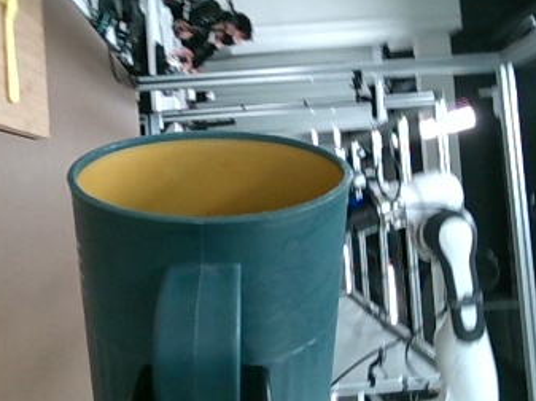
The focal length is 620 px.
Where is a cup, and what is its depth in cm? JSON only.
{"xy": [210, 233], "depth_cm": 14.1}
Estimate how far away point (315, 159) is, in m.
0.194
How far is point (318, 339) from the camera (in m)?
0.164
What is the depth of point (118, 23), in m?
1.579
